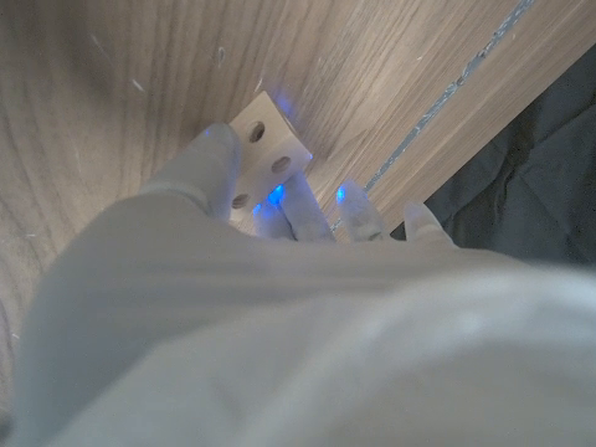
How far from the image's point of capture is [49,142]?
0.385 feet

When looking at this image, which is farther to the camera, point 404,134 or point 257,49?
point 404,134

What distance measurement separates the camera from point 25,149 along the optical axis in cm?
11.5

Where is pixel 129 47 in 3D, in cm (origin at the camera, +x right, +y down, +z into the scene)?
(-6.0, -5.8, 10.5)

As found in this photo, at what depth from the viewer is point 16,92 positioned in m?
0.100

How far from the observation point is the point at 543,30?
9.65 inches

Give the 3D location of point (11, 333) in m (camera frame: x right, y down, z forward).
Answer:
(-0.189, 0.068, 0.198)

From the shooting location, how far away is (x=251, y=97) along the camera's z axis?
0.482 ft

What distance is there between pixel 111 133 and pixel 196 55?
0.048 meters

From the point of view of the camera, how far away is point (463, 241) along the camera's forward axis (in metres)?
0.492

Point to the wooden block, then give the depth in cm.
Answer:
(265, 140), 14.6 cm

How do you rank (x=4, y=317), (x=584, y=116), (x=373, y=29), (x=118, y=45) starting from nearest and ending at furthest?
(x=118, y=45) < (x=373, y=29) < (x=4, y=317) < (x=584, y=116)

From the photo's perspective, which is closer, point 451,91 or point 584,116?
point 451,91

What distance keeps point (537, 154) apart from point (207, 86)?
1.630ft

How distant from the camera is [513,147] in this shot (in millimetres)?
423

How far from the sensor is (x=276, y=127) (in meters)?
0.145

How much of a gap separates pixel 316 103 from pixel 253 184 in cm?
6.5

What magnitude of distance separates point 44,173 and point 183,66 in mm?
72
